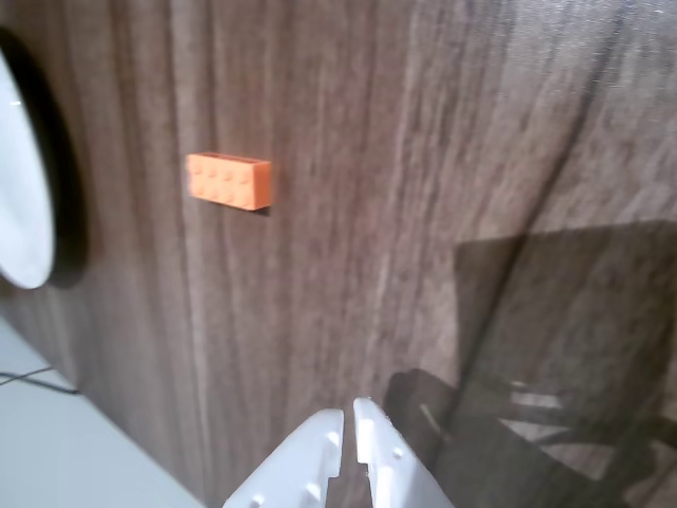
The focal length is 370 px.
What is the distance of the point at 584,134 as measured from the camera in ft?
0.279

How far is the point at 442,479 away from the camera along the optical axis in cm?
14.1

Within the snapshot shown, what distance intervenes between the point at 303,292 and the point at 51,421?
345mm

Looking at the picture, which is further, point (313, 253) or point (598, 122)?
point (313, 253)

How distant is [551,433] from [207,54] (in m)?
0.177

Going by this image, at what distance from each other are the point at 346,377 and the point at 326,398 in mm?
19

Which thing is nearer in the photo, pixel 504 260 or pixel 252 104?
pixel 504 260

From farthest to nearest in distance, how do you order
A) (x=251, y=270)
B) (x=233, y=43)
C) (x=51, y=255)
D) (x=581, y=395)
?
(x=51, y=255) → (x=251, y=270) → (x=233, y=43) → (x=581, y=395)

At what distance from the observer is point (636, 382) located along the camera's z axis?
0.310 ft

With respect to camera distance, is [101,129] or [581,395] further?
[101,129]

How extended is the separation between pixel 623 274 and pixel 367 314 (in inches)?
2.89

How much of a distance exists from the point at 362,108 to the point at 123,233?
16.9 cm

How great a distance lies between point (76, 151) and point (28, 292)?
0.223 meters

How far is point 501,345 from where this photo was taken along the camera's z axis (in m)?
0.111

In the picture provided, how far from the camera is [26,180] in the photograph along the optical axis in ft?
0.858

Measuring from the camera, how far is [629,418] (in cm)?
9.8

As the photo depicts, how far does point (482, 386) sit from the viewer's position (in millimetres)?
119

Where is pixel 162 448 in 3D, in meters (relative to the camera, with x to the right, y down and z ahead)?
(-0.115, 0.133, 0.288)

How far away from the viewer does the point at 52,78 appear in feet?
0.705

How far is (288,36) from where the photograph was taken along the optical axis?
0.120m

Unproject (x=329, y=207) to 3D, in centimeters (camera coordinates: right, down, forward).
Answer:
(0.7, -2.5, 13.1)

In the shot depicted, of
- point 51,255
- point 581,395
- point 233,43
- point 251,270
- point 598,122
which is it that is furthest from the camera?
point 51,255

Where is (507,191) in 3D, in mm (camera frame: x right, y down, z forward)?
(52, -23, 98)
